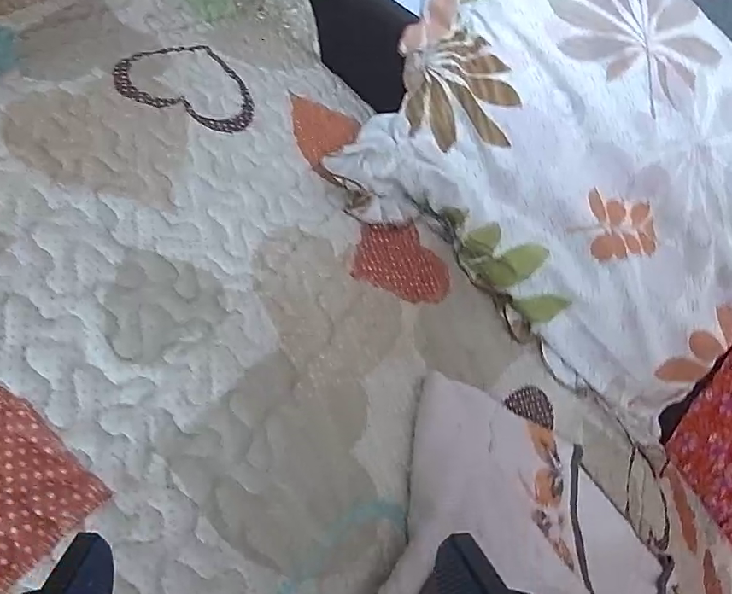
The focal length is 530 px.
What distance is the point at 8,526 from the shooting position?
0.138m

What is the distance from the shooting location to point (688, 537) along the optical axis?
473 millimetres

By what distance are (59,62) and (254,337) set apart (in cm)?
23.3

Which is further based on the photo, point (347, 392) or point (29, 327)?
point (347, 392)

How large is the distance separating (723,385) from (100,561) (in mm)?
657

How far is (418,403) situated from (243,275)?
0.133 m

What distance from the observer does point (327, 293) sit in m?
0.317

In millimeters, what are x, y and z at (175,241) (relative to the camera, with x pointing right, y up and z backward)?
(-99, 31, -264)

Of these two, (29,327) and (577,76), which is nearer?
(29,327)

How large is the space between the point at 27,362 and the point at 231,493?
10.5cm

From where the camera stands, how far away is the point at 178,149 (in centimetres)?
30.4

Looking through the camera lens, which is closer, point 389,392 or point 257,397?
point 257,397

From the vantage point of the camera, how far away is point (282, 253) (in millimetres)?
312

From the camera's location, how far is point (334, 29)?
1.718ft

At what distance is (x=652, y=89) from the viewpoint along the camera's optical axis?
0.382 meters

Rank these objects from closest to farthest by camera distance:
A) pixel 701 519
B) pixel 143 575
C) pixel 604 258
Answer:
1. pixel 143 575
2. pixel 604 258
3. pixel 701 519

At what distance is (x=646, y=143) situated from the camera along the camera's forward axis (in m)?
0.393

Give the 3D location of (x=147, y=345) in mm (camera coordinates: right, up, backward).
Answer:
(-98, -20, -220)

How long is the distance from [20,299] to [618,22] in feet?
1.596

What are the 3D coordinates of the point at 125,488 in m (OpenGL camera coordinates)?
(-0.092, -0.072, -0.176)

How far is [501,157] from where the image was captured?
16.06 inches

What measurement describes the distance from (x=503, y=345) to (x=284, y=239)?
197 millimetres

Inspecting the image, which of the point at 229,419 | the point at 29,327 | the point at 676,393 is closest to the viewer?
the point at 29,327
